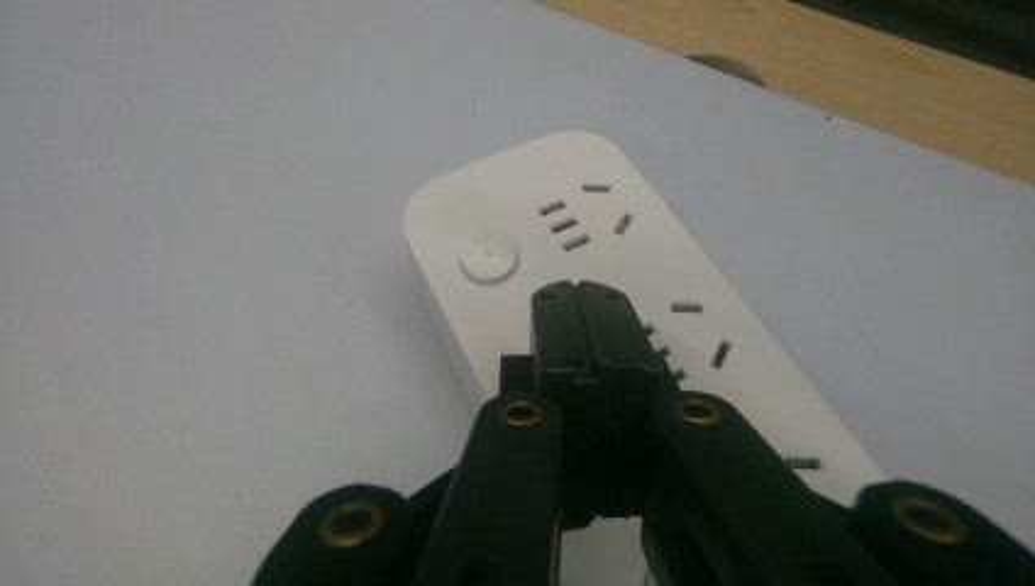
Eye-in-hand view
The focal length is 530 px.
**Question:** Hey, how wide's the round button at pixel column 489, row 260? In mm, please. Tell me briefly.
**Answer:** Looks like 14 millimetres.

**Question:** How far does the power strip at pixel column 574, row 262 lie from the point of view of this shot? In mm, please. Tell me briefly.
**Answer:** About 134 millimetres.

